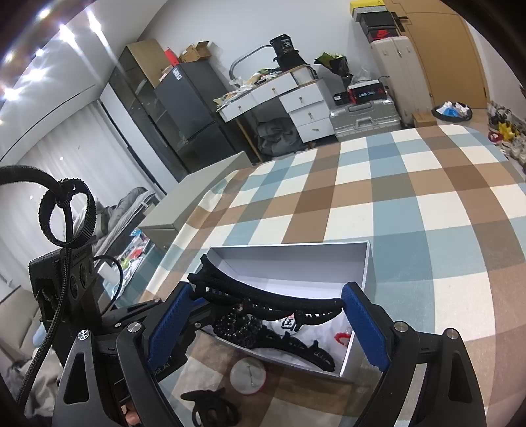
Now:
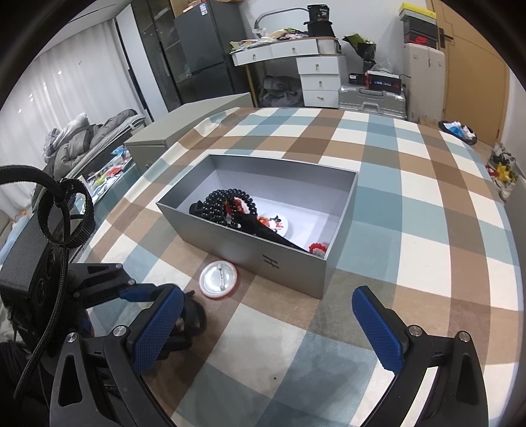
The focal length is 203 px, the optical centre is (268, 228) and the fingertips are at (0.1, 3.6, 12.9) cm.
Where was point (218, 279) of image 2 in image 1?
[248, 376]
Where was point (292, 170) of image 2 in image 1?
[300, 252]
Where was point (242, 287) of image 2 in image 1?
[272, 383]
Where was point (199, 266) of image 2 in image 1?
[227, 363]
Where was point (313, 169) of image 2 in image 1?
[321, 248]
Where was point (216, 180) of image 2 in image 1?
[227, 268]
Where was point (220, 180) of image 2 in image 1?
[231, 267]
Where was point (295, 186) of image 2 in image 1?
[307, 265]
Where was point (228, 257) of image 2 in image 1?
[253, 356]
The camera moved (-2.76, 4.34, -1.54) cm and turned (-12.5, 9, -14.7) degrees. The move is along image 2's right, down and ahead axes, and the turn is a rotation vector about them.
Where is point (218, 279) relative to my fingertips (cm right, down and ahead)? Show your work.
Match in image 1: (248, 376)
Lens distortion: too large to triangulate
Depth by eye ≈ 19.0 cm
Right of the camera ≈ -4.9 cm
Down from the camera ≈ 4.9 cm
Offset = (right, down, depth) - fingertips = (-4.9, 4.9, 19.0) - (0.1, 3.6, 12.9) = (-5.0, 1.3, 6.1) cm
Between the fingers? no
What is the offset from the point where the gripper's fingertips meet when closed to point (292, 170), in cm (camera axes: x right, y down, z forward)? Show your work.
Match in image 1: (300, 252)
Lens distortion: small
With the camera's turn undone = (300, 252) rotated by (12.5, -9, 14.7) degrees = (267, 211)
Shift in y = 211 - 170 = 41 px
Pixels from centre = 211 - 228 = -17 px
Depth = (focal length · move down - pixels from centre · move ahead) / shift = (203 · 4.34 - (-17) · (-1.54)) / 41 = (881.02 - 26.18) / 41 = 854.84 / 41 = 20.8 cm
Right of the camera ≈ 2.6 cm
Down from the camera ≈ -6.1 cm
Offset = (right, down, depth) - fingertips = (2.6, -6.1, 20.8) - (0.1, 3.6, 12.9) = (2.5, -9.7, 7.9) cm
Between the fingers? no
